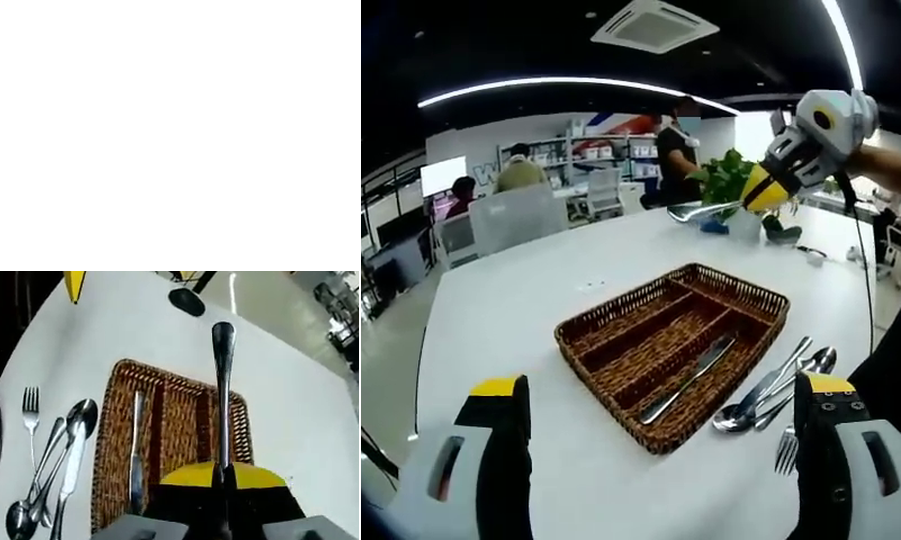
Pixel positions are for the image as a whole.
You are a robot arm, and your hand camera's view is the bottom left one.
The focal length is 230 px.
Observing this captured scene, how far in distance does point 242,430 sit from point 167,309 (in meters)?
0.326

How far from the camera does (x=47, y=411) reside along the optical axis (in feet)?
0.993

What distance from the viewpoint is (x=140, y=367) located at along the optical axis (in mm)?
359

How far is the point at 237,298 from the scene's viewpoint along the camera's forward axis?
2341 millimetres

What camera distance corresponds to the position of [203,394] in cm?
41.4

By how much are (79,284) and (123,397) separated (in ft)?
0.702

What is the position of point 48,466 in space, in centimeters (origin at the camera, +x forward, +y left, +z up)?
(27.5, 18.6, -9.2)

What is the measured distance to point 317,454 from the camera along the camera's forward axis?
55.3 cm

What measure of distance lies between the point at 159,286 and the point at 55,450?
45.6 centimetres

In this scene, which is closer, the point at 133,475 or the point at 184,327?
the point at 133,475

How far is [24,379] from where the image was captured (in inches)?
11.74

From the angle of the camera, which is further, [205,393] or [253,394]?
[253,394]

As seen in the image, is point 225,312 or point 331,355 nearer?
point 225,312

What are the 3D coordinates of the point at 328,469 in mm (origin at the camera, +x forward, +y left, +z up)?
(547, -422, -211)

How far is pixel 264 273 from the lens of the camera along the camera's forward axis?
314.2cm

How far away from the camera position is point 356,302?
11.685 feet

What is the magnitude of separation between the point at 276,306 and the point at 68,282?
127.50 inches
